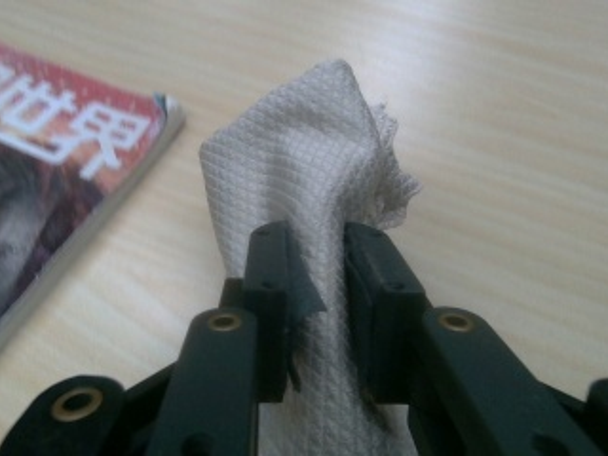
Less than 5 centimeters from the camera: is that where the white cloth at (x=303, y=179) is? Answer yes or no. No
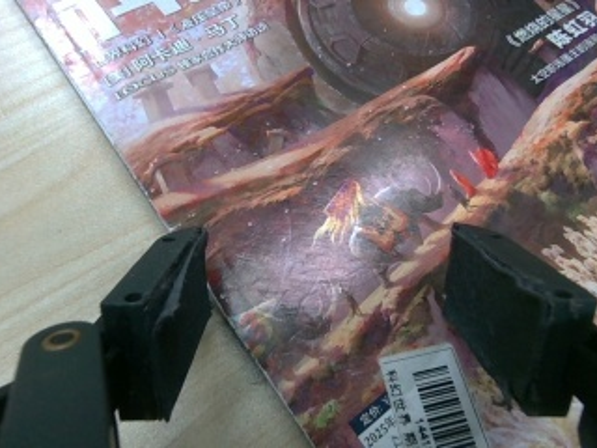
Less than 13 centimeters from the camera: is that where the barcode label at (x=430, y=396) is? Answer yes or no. Yes
